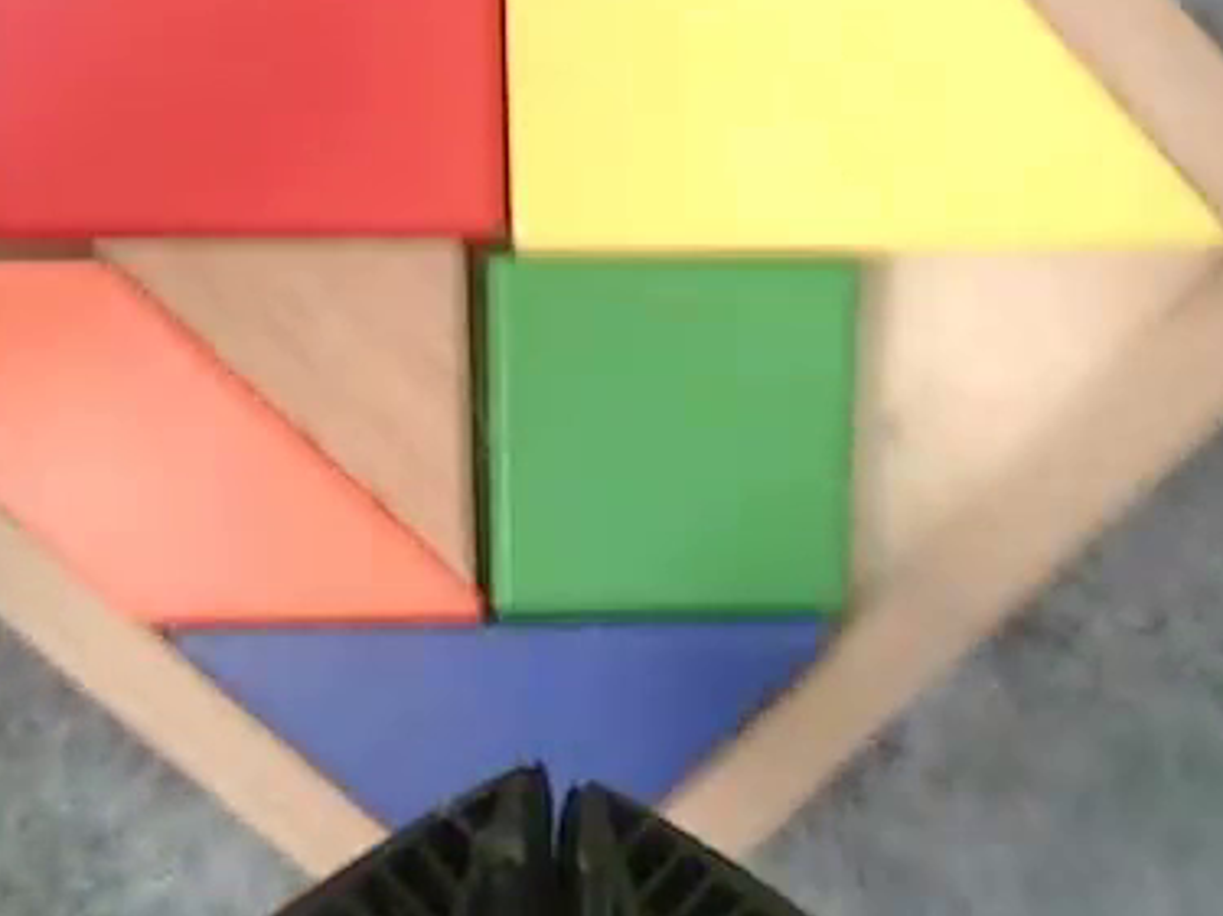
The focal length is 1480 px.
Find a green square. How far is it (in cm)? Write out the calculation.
Pixel: (666, 396)
Endpoints: (487, 436), (849, 436)
Size in pixels = 849 − 487 = 362 px
Real size ≈ 3.6 cm
Depth = focal length × real size / size in pixels = 1480 × 3.6 / 362 = 14.7 cm
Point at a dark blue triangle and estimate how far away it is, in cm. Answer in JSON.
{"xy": [412, 715], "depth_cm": 15.4}
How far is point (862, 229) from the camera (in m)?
0.14
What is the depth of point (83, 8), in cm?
13.7
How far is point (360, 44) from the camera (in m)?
0.14
